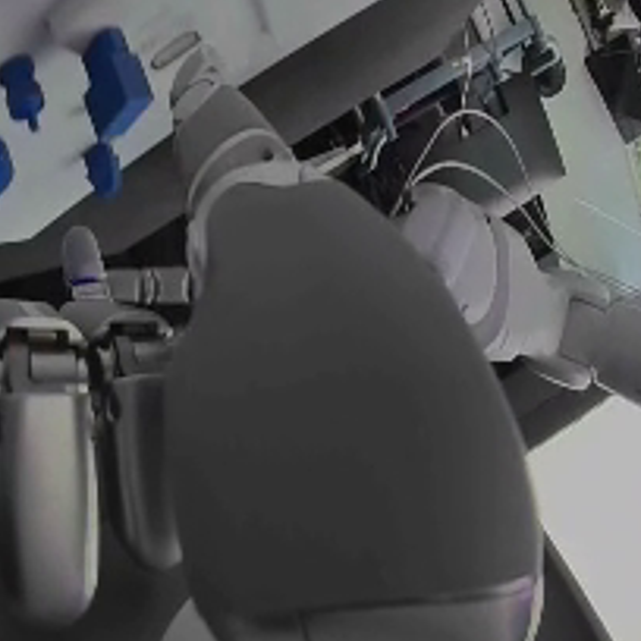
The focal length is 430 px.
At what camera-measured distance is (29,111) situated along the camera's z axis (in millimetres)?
107

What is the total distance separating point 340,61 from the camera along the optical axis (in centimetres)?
35.8

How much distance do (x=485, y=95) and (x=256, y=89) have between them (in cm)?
143.2

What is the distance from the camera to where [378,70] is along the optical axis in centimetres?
47.8

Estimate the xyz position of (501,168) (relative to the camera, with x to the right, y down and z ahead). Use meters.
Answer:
(0.668, -0.411, 1.460)

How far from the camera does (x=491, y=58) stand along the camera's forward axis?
1319mm

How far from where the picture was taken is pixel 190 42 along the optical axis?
0.500ft

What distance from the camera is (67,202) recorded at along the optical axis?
263 mm

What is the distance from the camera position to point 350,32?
0.986ft

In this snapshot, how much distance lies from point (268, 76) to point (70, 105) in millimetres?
173

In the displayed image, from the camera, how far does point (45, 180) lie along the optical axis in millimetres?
203

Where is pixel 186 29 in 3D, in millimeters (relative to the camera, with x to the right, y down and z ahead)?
(-48, -92, 143)

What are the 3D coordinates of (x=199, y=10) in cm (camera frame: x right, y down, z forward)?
(-4.1, -9.4, 13.7)

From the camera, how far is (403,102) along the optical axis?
1.30 m

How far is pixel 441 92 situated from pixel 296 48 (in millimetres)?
1381
